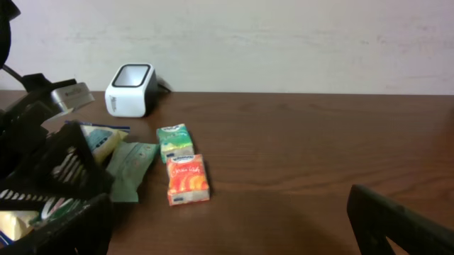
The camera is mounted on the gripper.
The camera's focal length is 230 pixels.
| the pale green pouch at (133, 156) fingertip range | 273 mm. |
| the packet at (188, 190) horizontal offset from tool tip | Left 47 mm. |
| the packet at (188, 190) depth value | 287 mm. |
